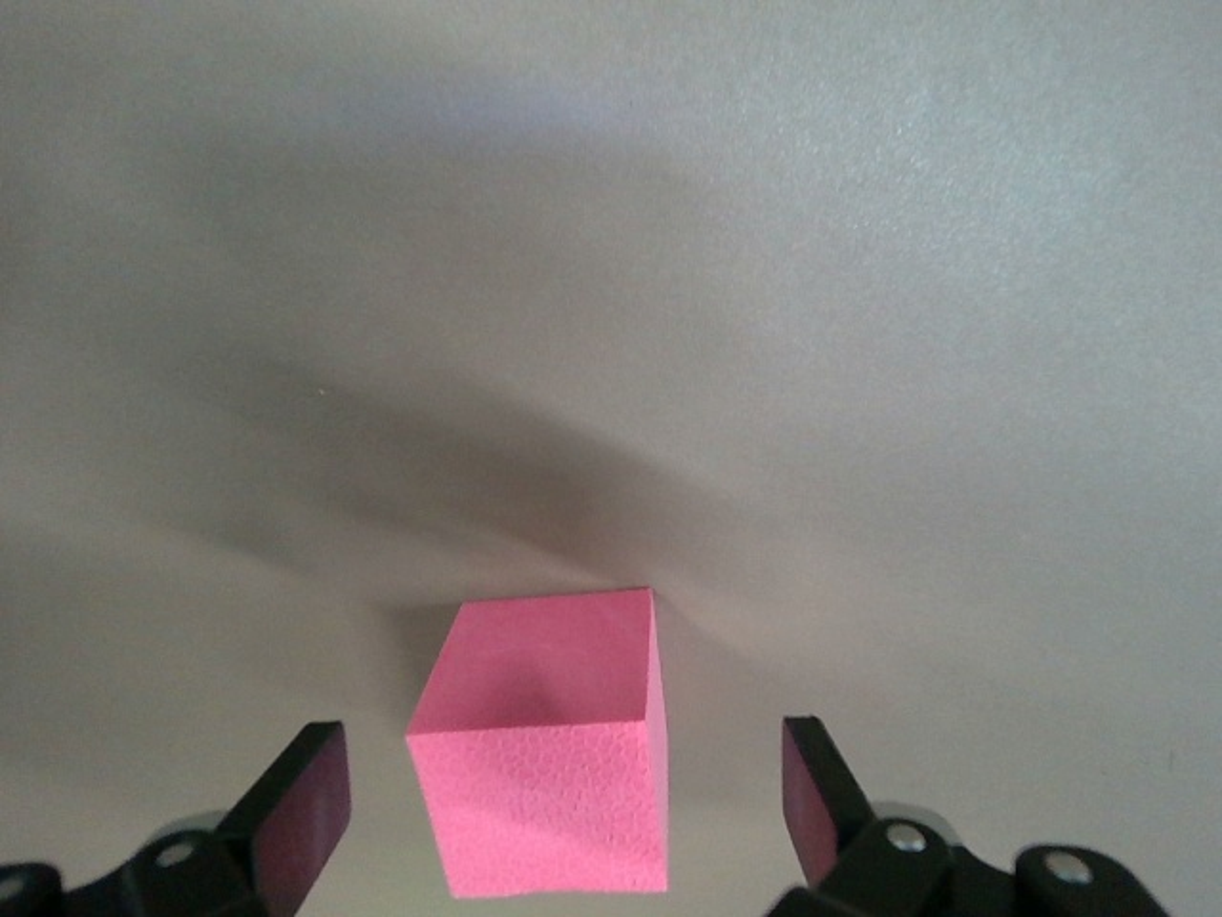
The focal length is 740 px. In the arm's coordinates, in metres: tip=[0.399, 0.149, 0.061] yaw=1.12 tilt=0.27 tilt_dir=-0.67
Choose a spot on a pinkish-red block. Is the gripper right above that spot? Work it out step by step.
Pinkish-red block: pixel (537, 734)
Where the gripper would land: (591, 574)
Gap right in the picture ≈ -0.009 m
Gap up in the picture ≈ -0.010 m
Picture right, in the arm's axes = (cos(yaw), sin(yaw)) = (cos(1.12), sin(1.12)) = (0.436, 0.900)
Picture up, in the arm's axes = (-sin(yaw), cos(yaw)) = (-0.900, 0.436)
Move = gap right * picture right + gap up * picture up = -0.009 * (0.436, 0.900) + (-0.010) * (-0.900, 0.436) = (0.005, -0.012) m
Goal = tip + move = (0.399, 0.149) + (0.005, -0.012) = (0.404, 0.137) m
Distance to move = sqrt(0.005^2 + (-0.012)^2) = 0.013 m
Lined up (within 0.02 m)? 0.013 < 0.02, so yes
